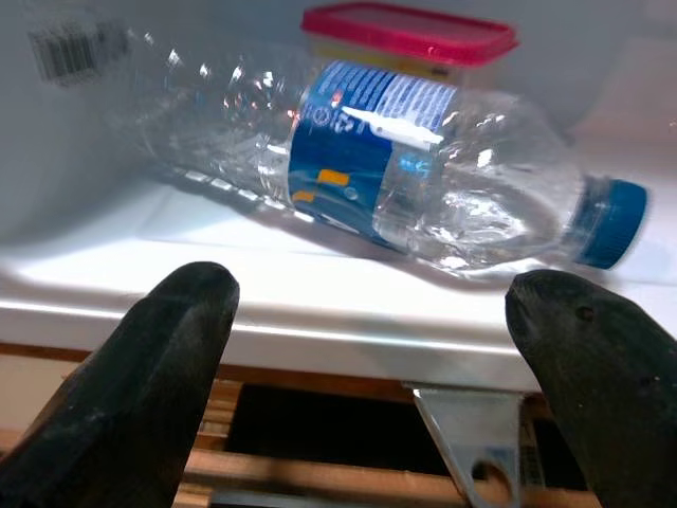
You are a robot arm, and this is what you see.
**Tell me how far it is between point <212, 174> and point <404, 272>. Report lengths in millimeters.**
89

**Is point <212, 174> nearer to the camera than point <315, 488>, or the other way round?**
point <315, 488>

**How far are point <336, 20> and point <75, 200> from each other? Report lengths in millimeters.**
136

